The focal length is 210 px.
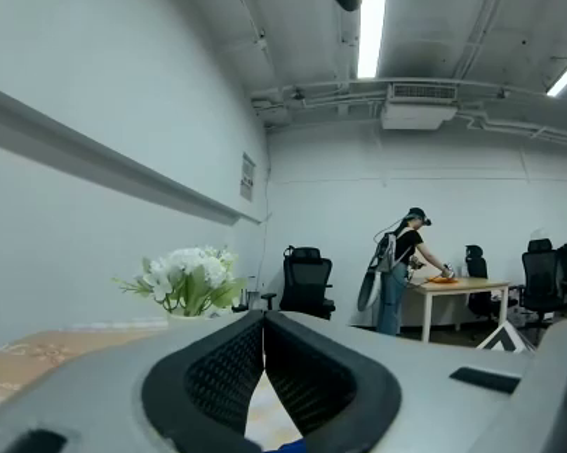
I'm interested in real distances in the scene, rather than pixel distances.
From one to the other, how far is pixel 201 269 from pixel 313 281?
1.888 m

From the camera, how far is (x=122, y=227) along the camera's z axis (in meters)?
1.027

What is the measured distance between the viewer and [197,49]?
1285 mm

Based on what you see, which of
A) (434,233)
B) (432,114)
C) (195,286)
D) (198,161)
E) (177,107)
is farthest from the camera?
(434,233)

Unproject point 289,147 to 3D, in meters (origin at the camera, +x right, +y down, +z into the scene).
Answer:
(0.108, -1.181, 3.043)

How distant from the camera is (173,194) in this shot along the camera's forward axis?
144.4 cm

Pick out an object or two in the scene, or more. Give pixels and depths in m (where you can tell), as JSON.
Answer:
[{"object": "desk", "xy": [461, 288]}, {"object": "person", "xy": [404, 261], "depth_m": 2.006}]

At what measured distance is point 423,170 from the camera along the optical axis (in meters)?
2.638

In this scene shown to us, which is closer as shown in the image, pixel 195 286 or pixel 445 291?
pixel 195 286

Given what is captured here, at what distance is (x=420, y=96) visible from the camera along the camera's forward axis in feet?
6.632

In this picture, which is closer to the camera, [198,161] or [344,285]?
[198,161]

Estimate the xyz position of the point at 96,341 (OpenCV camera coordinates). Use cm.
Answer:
(-51.0, 34.0, 42.5)

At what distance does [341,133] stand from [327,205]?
1095mm

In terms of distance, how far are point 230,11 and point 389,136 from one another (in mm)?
2537

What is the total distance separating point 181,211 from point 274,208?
1.613 m

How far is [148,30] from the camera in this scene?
2.631ft

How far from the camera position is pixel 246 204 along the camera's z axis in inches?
94.80

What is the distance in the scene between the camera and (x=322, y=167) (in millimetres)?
2922
